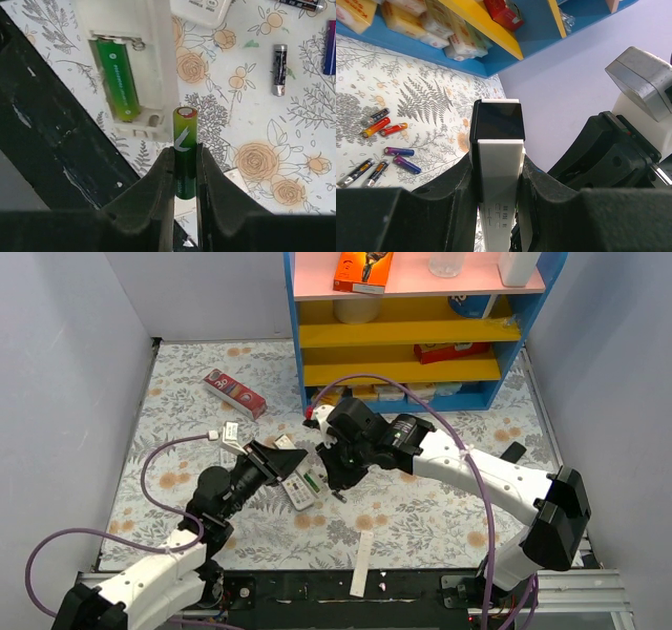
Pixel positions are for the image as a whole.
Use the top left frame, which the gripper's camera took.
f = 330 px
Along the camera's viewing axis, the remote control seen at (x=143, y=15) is 10.6 cm out.
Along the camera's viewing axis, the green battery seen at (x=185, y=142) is 13.7 cm out.
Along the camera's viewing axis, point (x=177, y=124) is 13.4 cm out.
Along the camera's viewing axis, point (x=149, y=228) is 6.4 cm out.
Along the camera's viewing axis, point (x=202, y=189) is 10.3 cm out.
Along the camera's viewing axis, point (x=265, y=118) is 29.2 cm out.
